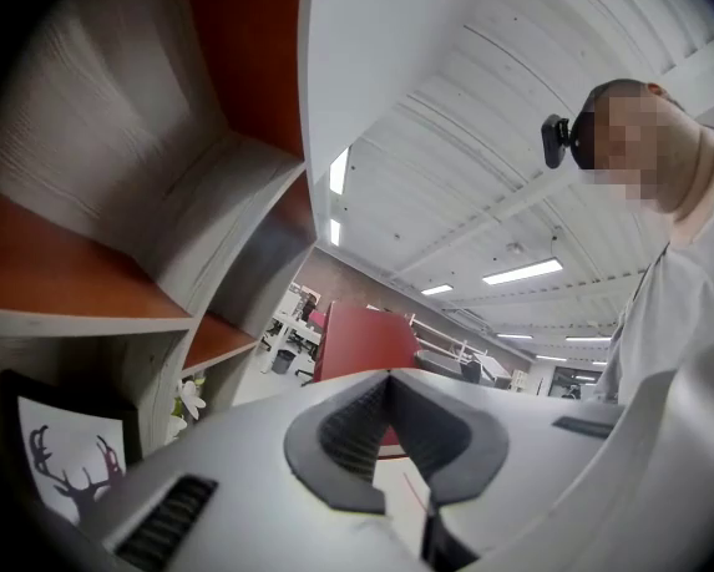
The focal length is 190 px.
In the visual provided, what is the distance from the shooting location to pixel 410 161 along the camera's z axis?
70.83 inches

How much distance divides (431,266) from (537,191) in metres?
2.775

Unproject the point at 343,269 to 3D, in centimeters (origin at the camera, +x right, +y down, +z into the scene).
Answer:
(-38.9, -45.8, 529.9)

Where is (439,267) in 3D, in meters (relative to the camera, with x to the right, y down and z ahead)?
(1.715, -0.391, 3.683)

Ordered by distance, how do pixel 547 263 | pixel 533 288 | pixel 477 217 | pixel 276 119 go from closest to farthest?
pixel 276 119 → pixel 547 263 → pixel 477 217 → pixel 533 288

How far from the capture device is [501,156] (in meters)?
1.173

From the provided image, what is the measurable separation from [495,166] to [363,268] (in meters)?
4.122

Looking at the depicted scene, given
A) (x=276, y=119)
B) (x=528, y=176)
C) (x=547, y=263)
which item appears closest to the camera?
(x=276, y=119)

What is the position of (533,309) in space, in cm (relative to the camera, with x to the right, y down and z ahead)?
(376.7, 54.2, 301.5)

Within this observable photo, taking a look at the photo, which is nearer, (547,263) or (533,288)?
(547,263)

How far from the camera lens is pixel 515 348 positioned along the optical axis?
4.761m

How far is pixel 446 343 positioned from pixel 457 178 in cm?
474.1

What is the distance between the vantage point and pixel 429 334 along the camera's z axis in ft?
16.740

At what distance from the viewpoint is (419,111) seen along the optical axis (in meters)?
1.231

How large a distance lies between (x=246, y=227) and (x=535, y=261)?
320.1cm

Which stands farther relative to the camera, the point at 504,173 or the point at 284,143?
the point at 504,173

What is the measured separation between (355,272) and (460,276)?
9.251 feet

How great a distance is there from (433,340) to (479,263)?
2975 mm

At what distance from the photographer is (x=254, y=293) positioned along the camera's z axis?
16.26 inches

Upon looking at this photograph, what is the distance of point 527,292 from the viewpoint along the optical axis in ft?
8.963

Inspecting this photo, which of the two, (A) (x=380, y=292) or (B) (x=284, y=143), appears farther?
(A) (x=380, y=292)

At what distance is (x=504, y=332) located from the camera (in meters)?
4.458

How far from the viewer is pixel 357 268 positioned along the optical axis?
521.0 cm
